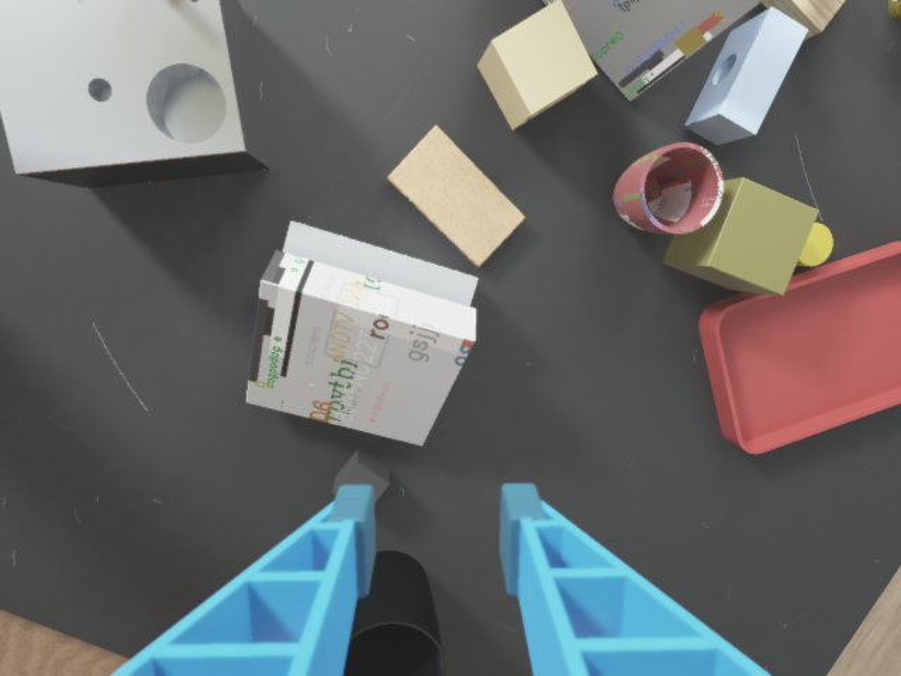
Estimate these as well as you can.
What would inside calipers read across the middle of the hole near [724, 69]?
Approximately 0.02m

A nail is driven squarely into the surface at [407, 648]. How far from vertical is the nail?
Approximately 88°

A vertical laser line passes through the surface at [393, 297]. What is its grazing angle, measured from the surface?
Approximately 35°

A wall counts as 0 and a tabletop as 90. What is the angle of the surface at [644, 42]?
Approximately 23°

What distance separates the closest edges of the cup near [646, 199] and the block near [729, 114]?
Approximately 0.03m

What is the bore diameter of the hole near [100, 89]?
Approximately 0.01m

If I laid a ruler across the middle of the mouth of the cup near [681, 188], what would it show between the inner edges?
Approximately 0.05m

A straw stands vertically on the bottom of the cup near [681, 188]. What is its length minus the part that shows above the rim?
Approximately 0.06m

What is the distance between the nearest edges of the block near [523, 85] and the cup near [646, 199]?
Approximately 0.06m

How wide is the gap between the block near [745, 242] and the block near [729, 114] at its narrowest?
Approximately 0.03m

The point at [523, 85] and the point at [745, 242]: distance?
Approximately 0.17m

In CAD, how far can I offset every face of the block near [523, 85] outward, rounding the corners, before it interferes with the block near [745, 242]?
Approximately 0.11m

